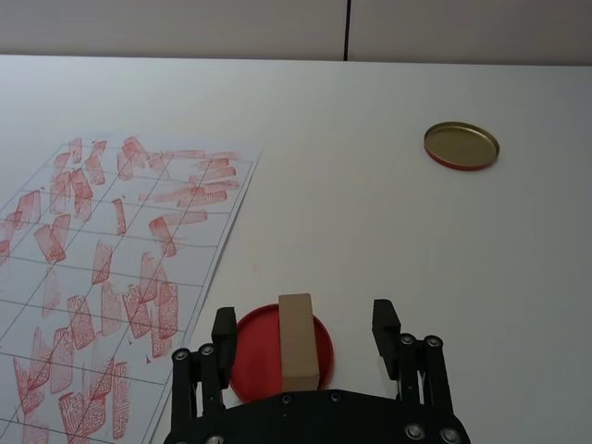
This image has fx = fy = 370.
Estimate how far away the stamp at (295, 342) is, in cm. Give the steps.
Actual size ≈ 1.8 cm
Edges: (280, 343), (316, 341)
Size in the image = √((316 - 280)² + (343 - 341)²) = 36 px
Distance from the camera = focal length × actual size / size in the image = 370 × 1.8 / 36 = 18.5 cm
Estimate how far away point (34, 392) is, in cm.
21.2
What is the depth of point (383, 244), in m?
0.271
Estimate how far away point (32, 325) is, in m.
0.238
